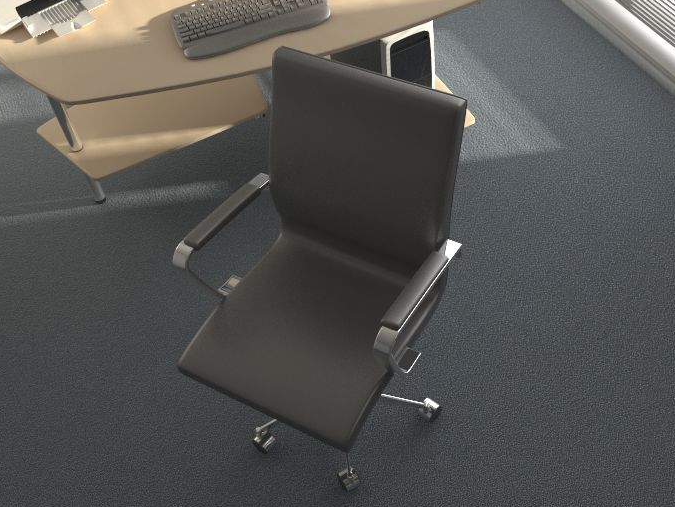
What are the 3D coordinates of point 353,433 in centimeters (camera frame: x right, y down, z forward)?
(4, 41, 204)

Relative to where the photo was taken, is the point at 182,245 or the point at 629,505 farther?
the point at 629,505

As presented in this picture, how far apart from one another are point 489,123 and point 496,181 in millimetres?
296

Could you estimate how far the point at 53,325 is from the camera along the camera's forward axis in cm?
296

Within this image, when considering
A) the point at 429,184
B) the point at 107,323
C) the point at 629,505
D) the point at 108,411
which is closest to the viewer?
the point at 429,184

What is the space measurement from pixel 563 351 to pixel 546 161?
796mm

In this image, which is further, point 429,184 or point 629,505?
point 629,505

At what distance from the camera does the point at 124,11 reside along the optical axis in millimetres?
2790

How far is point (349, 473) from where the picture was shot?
96.8 inches

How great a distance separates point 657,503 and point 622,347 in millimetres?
489

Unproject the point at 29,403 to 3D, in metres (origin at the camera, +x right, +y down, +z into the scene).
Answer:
(-0.97, 0.47, 2.79)

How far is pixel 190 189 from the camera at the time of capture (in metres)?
3.29

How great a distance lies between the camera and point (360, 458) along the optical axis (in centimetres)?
257

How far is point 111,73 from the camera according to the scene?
2.60 metres

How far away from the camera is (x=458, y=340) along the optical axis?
2.79 meters

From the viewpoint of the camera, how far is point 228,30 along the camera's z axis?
265cm

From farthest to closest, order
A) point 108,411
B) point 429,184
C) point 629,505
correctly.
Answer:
point 108,411 > point 629,505 > point 429,184

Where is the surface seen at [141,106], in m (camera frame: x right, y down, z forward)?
(-0.71, -0.53, 3.18)

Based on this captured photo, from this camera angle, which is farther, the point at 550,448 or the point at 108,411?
the point at 108,411

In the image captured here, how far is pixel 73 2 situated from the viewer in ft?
9.32

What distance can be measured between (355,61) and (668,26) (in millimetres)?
1203

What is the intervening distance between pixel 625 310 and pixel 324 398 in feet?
3.87

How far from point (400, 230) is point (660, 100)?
5.48 feet
